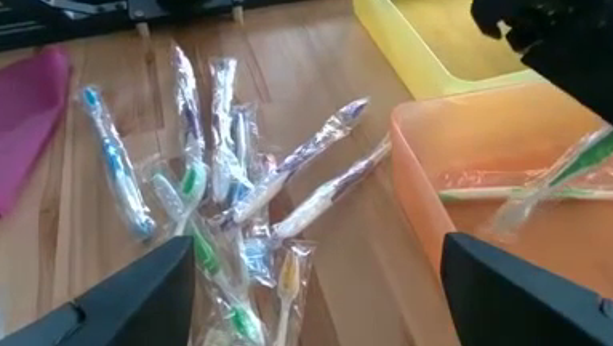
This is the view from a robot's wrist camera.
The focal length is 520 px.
Prompt: I want to know how far the surface at (176, 80) is from the surface at (493, 317). In cm, please. Roughly is fine.
Response: 44

Prompt: I want to know how far the surface at (116, 26) is from the surface at (471, 284). In cm, please. Roughly is fine.
Response: 55

Prompt: I want to know how far the surface at (207, 146) is from the surface at (493, 260). In cm, please. Roughly is fine.
Response: 36

Prompt: Guess how far the surface at (176, 80) is from the lens. In cm, please. Roughly is fine.
Response: 49

Prompt: Camera distance of the surface at (471, 284) in cm? Roughly is fine.
Response: 9

